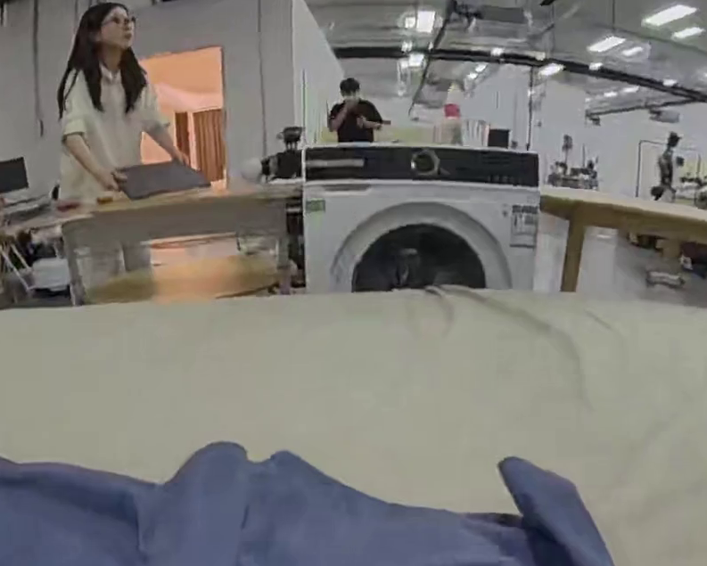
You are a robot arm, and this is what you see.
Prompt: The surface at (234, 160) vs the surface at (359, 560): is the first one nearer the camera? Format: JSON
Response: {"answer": false}

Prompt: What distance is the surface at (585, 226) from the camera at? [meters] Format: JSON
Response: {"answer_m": 1.25}

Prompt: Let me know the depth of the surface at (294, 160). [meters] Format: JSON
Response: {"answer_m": 2.63}

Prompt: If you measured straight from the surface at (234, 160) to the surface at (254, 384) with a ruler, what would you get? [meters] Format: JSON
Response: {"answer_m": 5.97}

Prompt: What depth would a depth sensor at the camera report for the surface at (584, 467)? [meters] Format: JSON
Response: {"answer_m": 0.35}

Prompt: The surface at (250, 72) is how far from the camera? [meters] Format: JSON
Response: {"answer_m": 5.86}

